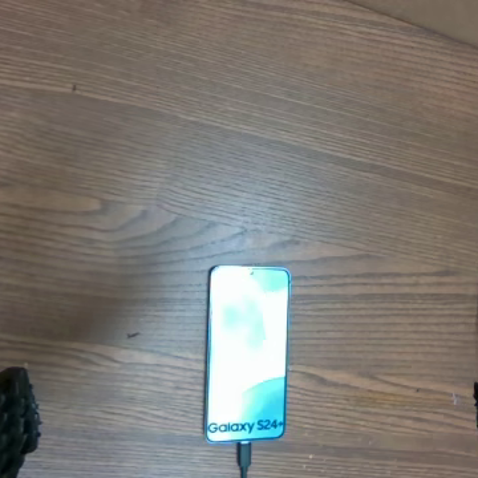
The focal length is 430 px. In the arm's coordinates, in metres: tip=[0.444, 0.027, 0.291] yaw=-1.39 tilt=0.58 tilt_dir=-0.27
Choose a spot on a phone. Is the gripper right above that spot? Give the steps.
Phone: pixel (248, 290)
Where the gripper would land: (147, 297)
Gap right in the picture ≈ 0.089 m
Gap up in the picture ≈ 0.007 m
Picture right, in the arm's axes = (cos(yaw), sin(yaw)) = (cos(-1.39), sin(-1.39)) = (0.180, -0.984)
Picture up, in the arm's axes = (-sin(yaw), cos(yaw)) = (0.984, 0.180)
Move = gap right × picture right + gap up × picture up = 0.089 × (0.180, -0.984) + 0.007 × (0.984, 0.180) = (0.023, -0.086) m
Goal = tip + move = (0.444, 0.027) + (0.023, -0.086) = (0.467, -0.059) m
Distance to move = √(0.023² + (-0.086)²) = 0.089 m
Lined up (within 0.02 m)? 0.089 ≥ 0.02, so no
